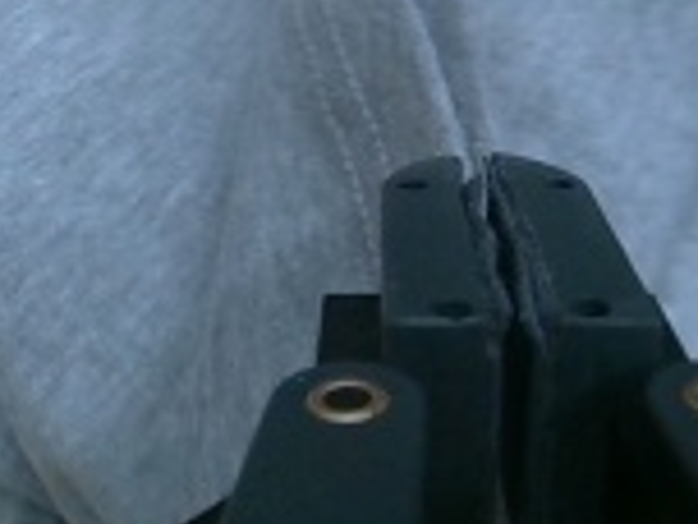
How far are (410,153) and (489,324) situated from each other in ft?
0.13

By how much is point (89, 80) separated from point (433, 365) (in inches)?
4.04

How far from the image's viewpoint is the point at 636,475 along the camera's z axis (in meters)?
0.07

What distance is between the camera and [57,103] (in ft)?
0.52

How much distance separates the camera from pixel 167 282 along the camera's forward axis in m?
0.14

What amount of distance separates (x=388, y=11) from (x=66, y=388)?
6.4 cm

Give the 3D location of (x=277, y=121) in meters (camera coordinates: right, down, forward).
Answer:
(-0.010, -0.019, 0.135)

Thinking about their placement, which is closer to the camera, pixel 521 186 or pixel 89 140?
pixel 521 186

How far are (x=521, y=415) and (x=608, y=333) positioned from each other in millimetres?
11

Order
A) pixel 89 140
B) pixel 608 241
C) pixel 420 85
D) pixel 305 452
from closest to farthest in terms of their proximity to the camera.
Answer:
pixel 305 452
pixel 608 241
pixel 420 85
pixel 89 140

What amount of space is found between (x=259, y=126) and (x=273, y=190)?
0.01 metres

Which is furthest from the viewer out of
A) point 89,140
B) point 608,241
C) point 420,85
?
point 89,140

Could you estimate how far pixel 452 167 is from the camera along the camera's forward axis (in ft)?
0.34

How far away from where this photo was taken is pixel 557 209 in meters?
0.10

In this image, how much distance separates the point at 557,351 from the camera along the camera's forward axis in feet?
0.26

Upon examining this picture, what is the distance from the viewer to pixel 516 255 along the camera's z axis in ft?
0.30

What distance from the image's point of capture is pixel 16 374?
13.3cm

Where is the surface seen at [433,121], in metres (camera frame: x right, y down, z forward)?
(0.010, -0.016, 0.110)

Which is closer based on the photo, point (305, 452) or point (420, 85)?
point (305, 452)

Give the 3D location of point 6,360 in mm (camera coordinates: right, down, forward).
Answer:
(-45, 13, 133)

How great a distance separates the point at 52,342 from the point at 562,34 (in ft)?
0.30

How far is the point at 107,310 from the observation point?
0.14 m

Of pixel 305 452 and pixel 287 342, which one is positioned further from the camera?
pixel 287 342
